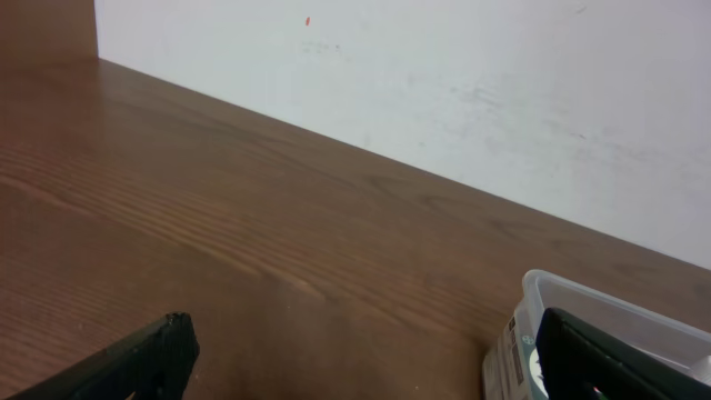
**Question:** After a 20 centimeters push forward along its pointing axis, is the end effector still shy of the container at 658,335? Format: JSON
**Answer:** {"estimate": false}

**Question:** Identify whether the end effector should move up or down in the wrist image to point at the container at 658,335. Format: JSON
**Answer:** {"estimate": "down"}

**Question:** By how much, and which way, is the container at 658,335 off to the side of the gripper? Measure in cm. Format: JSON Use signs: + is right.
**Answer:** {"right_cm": 23.6}

